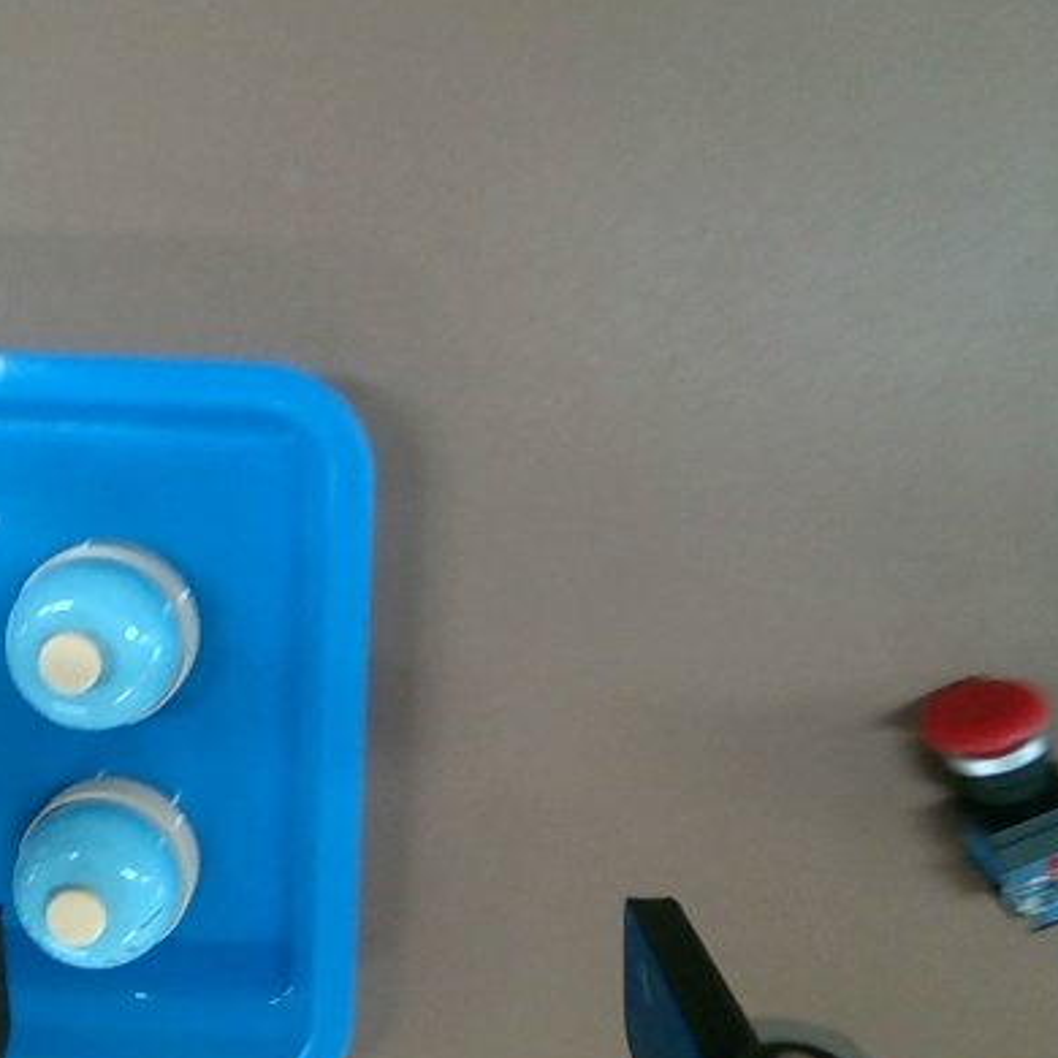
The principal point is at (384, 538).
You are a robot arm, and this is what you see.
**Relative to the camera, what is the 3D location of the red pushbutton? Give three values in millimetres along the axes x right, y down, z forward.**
(200, 72, 334)

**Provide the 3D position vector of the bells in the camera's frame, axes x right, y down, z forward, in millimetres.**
(-90, 33, 336)

